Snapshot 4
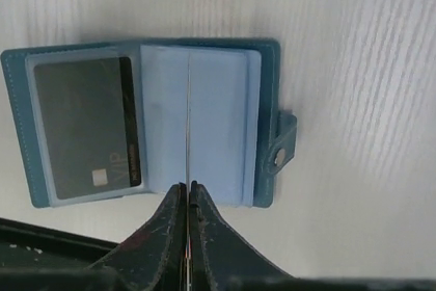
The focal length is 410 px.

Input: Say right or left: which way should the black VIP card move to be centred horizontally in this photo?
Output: right
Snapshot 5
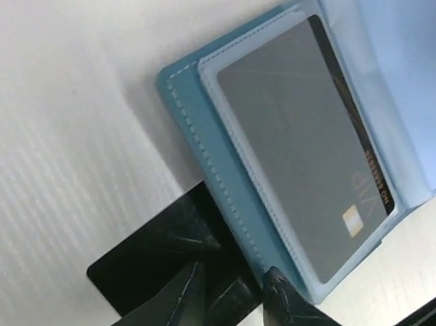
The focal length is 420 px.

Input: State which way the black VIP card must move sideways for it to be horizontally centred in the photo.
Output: left
